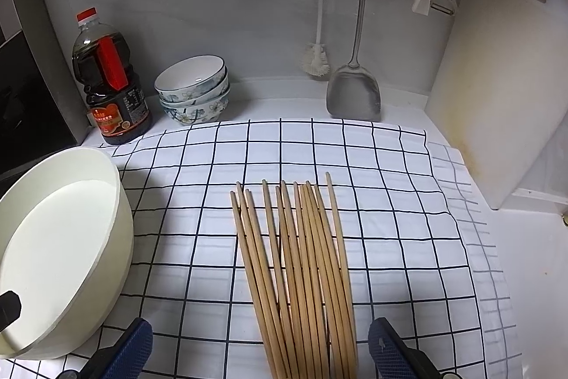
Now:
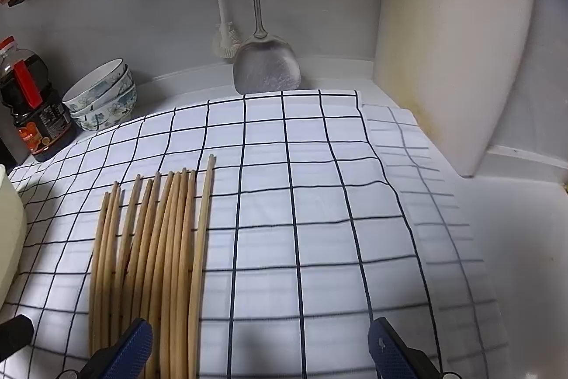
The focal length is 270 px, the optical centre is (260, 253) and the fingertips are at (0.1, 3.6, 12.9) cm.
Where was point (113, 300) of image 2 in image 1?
[277, 292]
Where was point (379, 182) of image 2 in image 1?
[445, 212]
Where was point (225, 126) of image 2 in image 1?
[329, 146]
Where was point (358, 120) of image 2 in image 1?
[426, 157]
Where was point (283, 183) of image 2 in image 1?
[387, 206]
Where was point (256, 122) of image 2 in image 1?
[354, 147]
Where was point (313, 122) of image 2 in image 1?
[396, 154]
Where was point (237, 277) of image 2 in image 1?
[369, 274]
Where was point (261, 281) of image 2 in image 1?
[386, 277]
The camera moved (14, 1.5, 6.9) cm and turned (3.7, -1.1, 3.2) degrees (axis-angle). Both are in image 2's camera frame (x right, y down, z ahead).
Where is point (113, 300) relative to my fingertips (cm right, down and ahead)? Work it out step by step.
In image 1: (277, 292)
Lens distortion: too large to triangulate
Depth by eye: about 18.8 cm
Right of the camera: about -11.6 cm
Down from the camera: about 3.7 cm
From the fingertips = (right, down, depth) - fingertips = (-11.6, 3.7, 18.8) - (0.1, 3.6, 12.9) = (-11.7, 0.1, 5.9) cm
Between the fingers? no
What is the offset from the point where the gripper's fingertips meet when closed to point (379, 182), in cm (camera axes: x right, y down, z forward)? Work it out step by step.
In image 1: (445, 212)
Lens distortion: too large to triangulate
Depth by eye: about 22.2 cm
Right of the camera: about 10.8 cm
Down from the camera: about -6.5 cm
From the fingertips = (right, down, depth) - fingertips = (10.8, -6.5, 22.2) - (0.1, 3.6, 12.9) = (10.7, -10.1, 9.3) cm
Between the fingers? no
